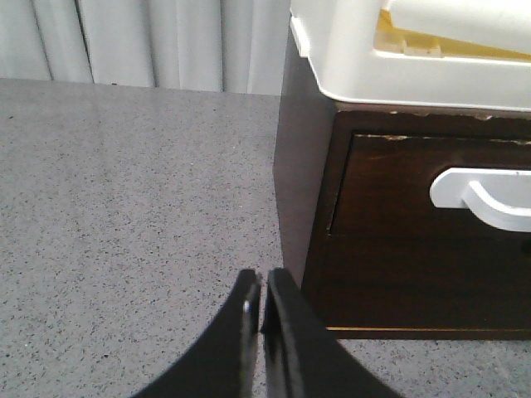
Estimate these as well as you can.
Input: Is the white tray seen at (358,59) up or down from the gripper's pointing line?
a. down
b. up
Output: b
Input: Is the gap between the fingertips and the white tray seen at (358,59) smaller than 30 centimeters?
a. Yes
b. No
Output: a
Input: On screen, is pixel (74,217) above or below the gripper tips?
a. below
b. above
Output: b
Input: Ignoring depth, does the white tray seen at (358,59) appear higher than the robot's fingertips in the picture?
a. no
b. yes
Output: b
